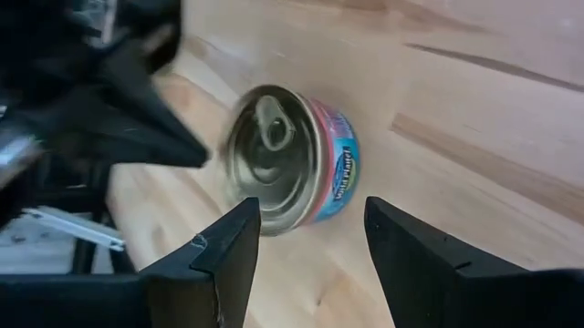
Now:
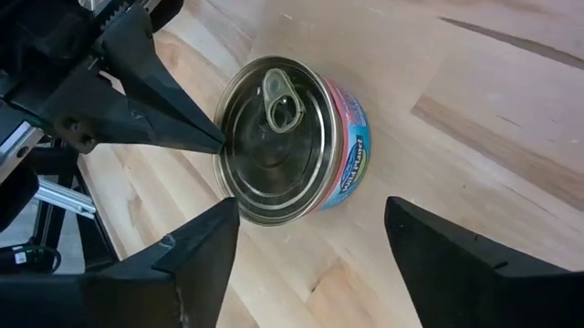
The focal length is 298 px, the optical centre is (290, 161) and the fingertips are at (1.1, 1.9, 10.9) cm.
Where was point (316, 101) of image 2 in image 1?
[303, 120]
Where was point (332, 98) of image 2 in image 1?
[316, 116]
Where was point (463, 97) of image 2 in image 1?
[430, 110]
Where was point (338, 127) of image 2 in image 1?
[323, 140]
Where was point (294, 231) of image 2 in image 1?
[297, 244]
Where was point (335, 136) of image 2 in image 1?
[319, 147]
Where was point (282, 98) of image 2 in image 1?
[275, 120]
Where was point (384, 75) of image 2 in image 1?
[362, 95]
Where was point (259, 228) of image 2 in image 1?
[265, 240]
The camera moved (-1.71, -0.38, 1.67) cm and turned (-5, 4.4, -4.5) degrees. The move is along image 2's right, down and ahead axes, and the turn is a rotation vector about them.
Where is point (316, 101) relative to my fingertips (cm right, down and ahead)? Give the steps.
Same point in image 1: (303, 120)
Lens distortion: small
Without the rotation = (303, 120) rotated by (5, -4.4, 4.5) degrees = (284, 93)
Disparity in x = 284 - 316 = -32 px
Pixels from centre = 284 - 290 = -6 px
Depth = (focal length × move right - pixels from centre × move ahead) / disparity = (298 × (-1.71) - (-6) × 1.67) / (-32) = (-509.58 - (-10.02)) / (-32) = -499.56 / (-32) = 15.6 cm
Right of the camera = (x - centre x) × depth / focal length = (316 - 290) × 15.6 / 298 = 1.4 cm
Down from the camera = (y - centre y) × depth / focal length = (101 - 161) × 15.6 / 298 = -3.1 cm
Offset = (right, down, depth) - fingertips = (1.4, -3.1, 15.6) - (1.1, 1.9, 10.9) = (0.3, -5.0, 4.7) cm
Would the fingertips close on that exact spot? no
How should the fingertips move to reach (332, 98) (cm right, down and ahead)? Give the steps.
Same point in image 1: (316, 116)
Lens distortion: small
Without the rotation = (316, 116) rotated by (5, -4.4, 4.5) degrees = (298, 91)
Disparity in x = 298 - 332 = -34 px
Pixels from centre = 298 - 290 = 8 px
Depth = (focal length × move right - pixels from centre × move ahead) / disparity = (298 × (-1.71) - 8 × 1.67) / (-34) = (-509.58 - 13.36) / (-34) = -522.94 / (-34) = 15.4 cm
Right of the camera = (x - centre x) × depth / focal length = (332 - 290) × 15.4 / 298 = 2.2 cm
Down from the camera = (y - centre y) × depth / focal length = (98 - 161) × 15.4 / 298 = -3.3 cm
Offset = (right, down, depth) - fingertips = (2.2, -3.3, 15.4) - (1.1, 1.9, 10.9) = (1.1, -5.2, 4.5) cm
Would the fingertips close on that exact spot? no
